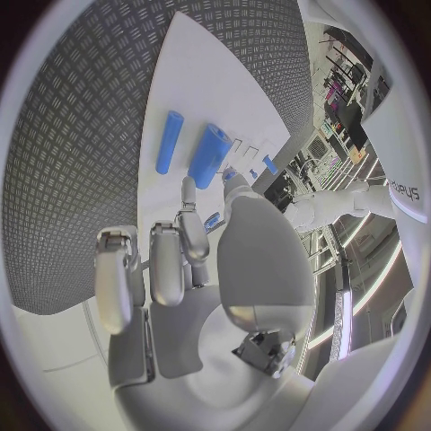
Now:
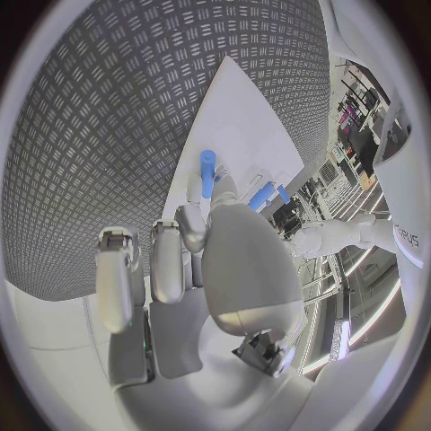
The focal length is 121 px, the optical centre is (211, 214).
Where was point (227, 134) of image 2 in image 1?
[191, 92]
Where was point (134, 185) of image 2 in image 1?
[100, 163]
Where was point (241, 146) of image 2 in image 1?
[210, 106]
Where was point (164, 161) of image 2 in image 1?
[127, 131]
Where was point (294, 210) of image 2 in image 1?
[285, 188]
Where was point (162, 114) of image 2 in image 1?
[117, 80]
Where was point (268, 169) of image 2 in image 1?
[248, 135]
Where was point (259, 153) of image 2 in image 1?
[234, 114]
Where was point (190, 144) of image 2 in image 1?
[151, 107]
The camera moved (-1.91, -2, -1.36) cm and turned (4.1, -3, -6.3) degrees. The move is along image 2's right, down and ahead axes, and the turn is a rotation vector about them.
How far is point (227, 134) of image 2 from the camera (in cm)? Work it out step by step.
Match in image 1: (191, 92)
Lens distortion: too large to triangulate
Depth by eye ~ 10.7 cm
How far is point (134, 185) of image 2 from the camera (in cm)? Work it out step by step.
Match in image 1: (100, 163)
Lens distortion: too large to triangulate
Depth by eye ~ 10.0 cm
